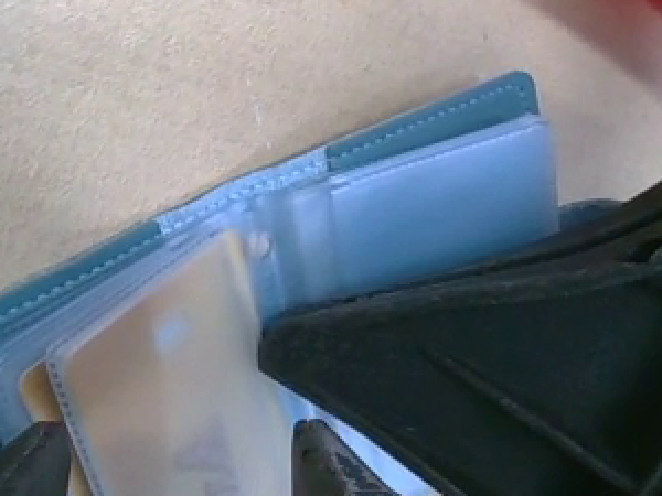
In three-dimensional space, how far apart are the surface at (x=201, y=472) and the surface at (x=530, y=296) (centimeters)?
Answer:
That's roughly 7.7 centimeters.
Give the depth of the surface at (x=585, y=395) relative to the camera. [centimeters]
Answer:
It's 17.1 centimeters away.
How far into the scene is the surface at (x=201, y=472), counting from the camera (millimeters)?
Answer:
Looks like 181 millimeters.
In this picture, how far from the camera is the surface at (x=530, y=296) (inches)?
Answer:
Somewhere near 6.7 inches.
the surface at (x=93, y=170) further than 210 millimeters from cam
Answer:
no
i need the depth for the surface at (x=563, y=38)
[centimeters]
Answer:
It's about 25.4 centimeters away.
